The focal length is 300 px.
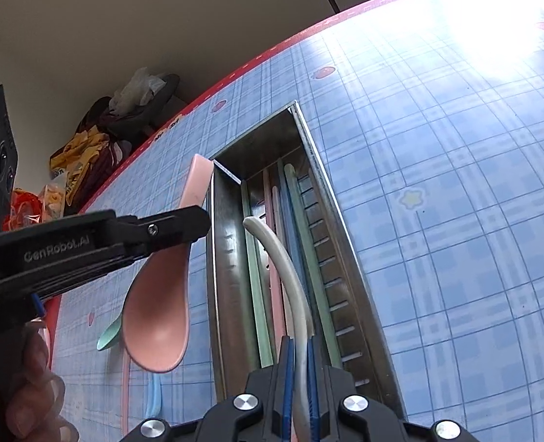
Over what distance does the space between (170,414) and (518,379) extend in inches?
10.07

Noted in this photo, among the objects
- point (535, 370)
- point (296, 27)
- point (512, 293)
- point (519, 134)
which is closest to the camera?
point (535, 370)

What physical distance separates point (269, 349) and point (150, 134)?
3.644 feet

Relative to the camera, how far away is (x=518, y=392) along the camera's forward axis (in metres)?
0.088

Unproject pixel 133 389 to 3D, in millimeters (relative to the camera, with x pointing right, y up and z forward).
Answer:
(-149, -167, 252)

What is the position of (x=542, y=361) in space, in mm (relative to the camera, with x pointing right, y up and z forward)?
(128, -61, 87)

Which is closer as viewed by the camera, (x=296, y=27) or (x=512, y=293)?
(x=512, y=293)

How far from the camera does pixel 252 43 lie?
1038 mm

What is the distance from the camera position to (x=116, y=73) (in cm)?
107.0

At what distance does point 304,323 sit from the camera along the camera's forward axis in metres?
0.118

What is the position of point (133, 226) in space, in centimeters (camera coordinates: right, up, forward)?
(-6.1, -0.1, 12.3)

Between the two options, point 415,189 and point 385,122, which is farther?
point 385,122

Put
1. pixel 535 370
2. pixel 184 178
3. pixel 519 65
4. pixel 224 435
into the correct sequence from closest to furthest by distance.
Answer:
pixel 224 435, pixel 535 370, pixel 519 65, pixel 184 178

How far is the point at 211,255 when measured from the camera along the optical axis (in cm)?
20.0

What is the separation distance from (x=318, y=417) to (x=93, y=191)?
3.152 ft

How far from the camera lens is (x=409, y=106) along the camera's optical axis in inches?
8.45

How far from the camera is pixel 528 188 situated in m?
0.130

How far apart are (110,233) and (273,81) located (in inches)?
13.10

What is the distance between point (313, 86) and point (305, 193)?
14.9 cm

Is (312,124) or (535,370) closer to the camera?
(535,370)

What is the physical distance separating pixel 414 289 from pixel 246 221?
9.8cm

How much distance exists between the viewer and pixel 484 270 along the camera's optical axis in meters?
0.129

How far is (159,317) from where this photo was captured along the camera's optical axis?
0.141 m
